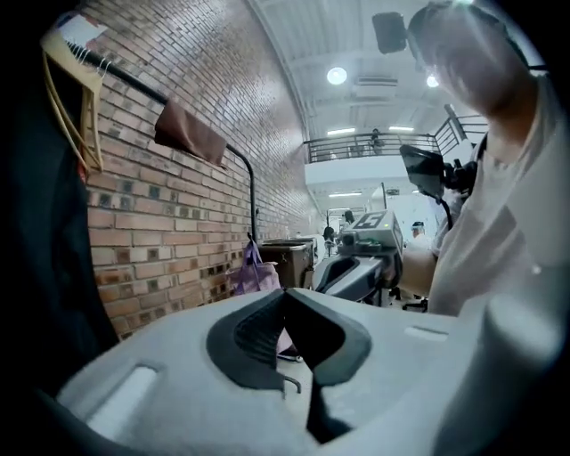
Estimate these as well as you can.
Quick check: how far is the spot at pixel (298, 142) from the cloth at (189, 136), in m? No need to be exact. 3.40 meters
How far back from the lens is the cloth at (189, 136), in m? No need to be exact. 0.33 meters
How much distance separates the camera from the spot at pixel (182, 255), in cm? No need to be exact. 52 centimeters
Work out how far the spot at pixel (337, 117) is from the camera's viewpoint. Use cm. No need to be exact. 407 centimeters
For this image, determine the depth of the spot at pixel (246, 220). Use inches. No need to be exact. 41 inches
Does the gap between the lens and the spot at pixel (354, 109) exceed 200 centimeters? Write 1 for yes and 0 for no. 1
